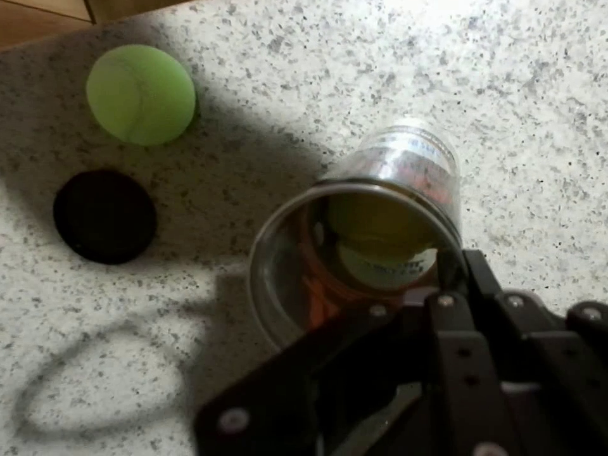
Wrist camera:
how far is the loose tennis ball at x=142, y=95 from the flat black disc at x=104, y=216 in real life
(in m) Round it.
0.13 meters
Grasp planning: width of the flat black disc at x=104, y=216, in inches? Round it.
3 inches
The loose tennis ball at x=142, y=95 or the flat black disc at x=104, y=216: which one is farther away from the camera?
the flat black disc
